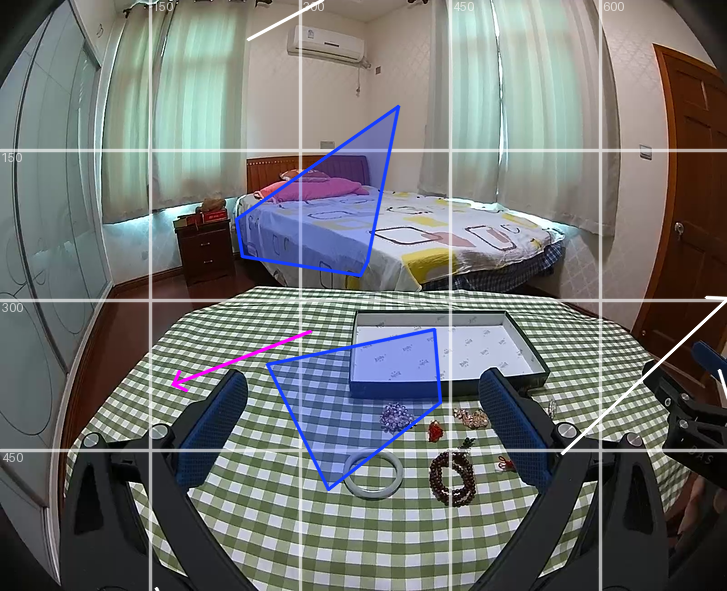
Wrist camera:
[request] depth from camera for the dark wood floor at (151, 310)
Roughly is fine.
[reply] 1.6m
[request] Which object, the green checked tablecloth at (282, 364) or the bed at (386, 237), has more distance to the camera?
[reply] the bed
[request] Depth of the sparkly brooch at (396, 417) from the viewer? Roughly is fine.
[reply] 0.3m
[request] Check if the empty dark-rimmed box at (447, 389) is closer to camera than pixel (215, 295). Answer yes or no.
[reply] yes
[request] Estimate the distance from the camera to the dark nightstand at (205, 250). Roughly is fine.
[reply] 2.0m
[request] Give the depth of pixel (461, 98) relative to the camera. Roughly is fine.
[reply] 1.7m
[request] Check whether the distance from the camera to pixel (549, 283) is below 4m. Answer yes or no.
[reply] yes
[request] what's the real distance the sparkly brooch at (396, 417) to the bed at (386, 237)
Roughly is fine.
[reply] 0.7m
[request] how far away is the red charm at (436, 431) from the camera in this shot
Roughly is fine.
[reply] 0.3m
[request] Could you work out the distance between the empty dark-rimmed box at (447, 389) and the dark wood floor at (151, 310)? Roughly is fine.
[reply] 2.1m
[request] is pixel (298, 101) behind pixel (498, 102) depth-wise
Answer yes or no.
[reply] yes
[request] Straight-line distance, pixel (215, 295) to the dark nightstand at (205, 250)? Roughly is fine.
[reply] 0.4m
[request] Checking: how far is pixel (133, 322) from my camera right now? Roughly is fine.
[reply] 1.4m
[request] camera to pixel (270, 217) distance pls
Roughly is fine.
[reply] 1.6m
